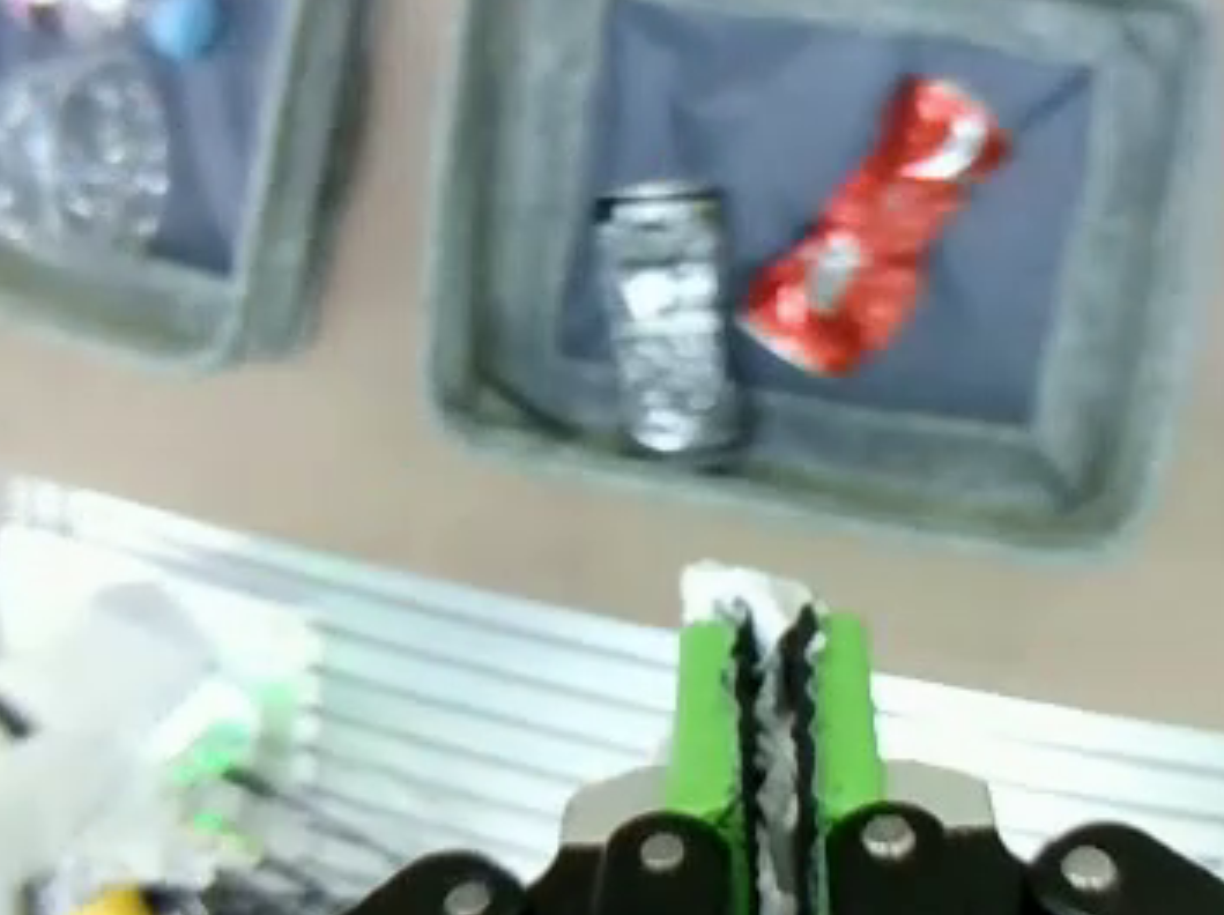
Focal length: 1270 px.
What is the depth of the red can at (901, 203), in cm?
48.4
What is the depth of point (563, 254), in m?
0.543
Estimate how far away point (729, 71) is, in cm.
52.1
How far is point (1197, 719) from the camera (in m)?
0.547
